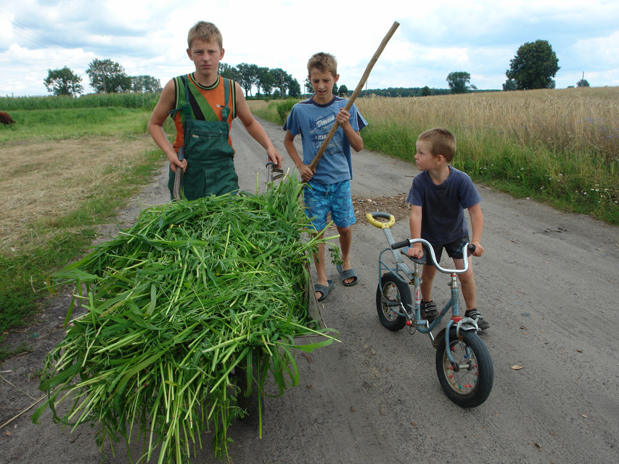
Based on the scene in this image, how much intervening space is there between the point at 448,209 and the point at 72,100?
46.7m

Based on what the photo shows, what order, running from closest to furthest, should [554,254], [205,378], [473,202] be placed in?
[205,378] → [473,202] → [554,254]

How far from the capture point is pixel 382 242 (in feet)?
16.1

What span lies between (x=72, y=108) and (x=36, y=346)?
41858mm

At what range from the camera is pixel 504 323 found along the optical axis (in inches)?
123

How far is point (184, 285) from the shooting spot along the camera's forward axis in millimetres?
1808

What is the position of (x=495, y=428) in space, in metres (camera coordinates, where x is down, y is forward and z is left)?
(1.09, 2.16, -1.03)

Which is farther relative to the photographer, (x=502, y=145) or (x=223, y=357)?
(x=502, y=145)

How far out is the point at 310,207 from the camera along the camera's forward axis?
3.18 meters

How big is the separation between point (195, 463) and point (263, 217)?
4.55 ft

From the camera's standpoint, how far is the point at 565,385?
245 centimetres

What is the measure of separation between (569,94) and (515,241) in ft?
86.8

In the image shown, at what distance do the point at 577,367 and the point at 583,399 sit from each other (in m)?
0.33

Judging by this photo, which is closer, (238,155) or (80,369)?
(80,369)

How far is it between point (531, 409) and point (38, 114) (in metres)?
37.2

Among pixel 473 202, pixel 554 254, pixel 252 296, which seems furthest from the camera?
pixel 554 254

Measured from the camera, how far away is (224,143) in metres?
2.97

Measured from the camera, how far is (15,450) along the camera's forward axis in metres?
2.07

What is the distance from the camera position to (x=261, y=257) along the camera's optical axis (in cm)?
209

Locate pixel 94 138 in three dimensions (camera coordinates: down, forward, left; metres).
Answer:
(-4.10, 16.85, 9.45)

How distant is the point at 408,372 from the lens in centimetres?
263

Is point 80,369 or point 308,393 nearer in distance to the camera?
point 80,369

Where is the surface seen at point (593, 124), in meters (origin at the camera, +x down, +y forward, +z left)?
(-1.89, 6.81, -4.97)
